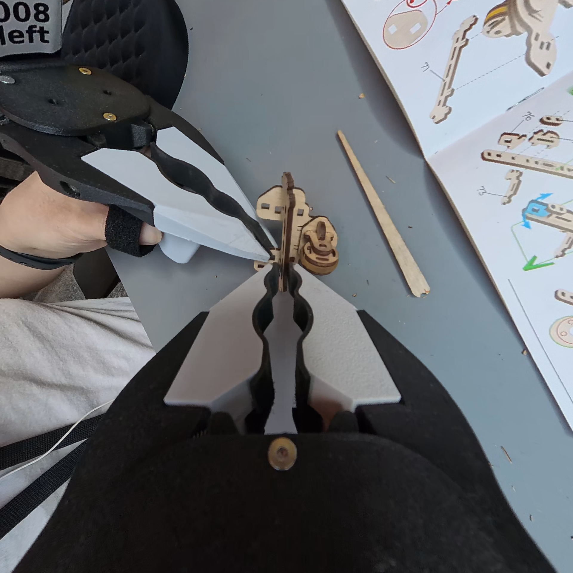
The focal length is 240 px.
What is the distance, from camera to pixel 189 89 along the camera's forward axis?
0.602 ft

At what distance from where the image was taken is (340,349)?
0.260 ft

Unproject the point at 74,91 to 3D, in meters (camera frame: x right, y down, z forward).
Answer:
(-0.114, -0.105, 0.130)

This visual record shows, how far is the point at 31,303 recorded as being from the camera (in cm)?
25.8

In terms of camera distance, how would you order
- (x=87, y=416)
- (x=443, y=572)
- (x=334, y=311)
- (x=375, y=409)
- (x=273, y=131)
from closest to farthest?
(x=443, y=572) → (x=375, y=409) → (x=334, y=311) → (x=273, y=131) → (x=87, y=416)

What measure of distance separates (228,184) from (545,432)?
0.700 ft

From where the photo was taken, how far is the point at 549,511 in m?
0.121

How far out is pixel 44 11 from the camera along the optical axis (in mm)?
115

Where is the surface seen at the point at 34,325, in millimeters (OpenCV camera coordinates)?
(-250, 39, 238)

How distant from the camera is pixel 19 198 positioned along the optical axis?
156mm

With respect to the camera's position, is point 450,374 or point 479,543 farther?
point 450,374

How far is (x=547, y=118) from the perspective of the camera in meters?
0.101

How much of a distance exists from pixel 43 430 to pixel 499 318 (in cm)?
33.0

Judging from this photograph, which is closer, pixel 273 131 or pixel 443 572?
pixel 443 572

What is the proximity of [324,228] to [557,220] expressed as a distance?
0.100 metres

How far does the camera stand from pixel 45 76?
0.127 meters
